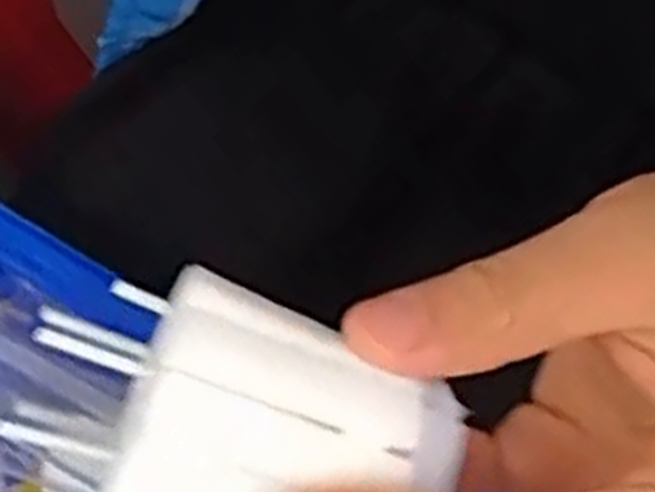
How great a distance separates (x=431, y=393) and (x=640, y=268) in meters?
0.04

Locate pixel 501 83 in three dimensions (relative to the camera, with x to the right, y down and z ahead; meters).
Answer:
(0.057, -0.053, 0.362)

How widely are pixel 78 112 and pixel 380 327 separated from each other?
30.6 cm

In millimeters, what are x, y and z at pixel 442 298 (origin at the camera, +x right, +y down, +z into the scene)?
(21, 9, 203)

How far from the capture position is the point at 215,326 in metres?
0.19

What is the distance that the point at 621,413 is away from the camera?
0.23m

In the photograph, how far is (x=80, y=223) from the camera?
46.3 cm

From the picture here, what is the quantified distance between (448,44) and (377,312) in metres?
0.19

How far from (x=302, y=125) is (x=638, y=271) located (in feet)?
0.68

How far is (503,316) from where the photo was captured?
199mm

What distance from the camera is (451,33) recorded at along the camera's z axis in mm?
376

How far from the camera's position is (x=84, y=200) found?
466 millimetres

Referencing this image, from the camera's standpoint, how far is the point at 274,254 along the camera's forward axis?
0.38 m

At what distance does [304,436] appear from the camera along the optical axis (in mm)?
190

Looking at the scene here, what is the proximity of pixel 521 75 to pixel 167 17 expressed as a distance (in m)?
0.14

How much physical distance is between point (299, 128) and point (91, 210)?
109mm

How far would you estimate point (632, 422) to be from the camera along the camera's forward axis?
225 millimetres

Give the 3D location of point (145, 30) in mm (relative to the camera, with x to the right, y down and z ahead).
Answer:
(-70, -83, 436)
